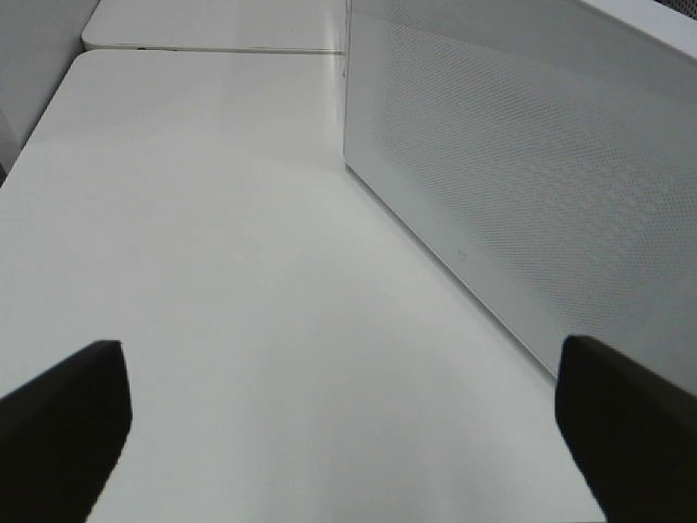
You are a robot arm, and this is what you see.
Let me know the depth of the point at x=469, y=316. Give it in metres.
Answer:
0.422m
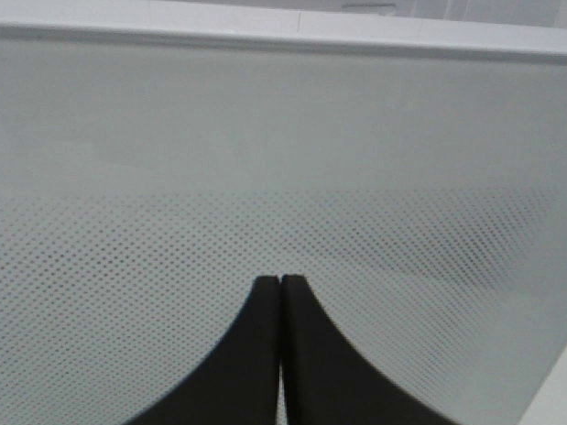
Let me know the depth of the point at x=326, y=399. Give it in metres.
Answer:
0.067m
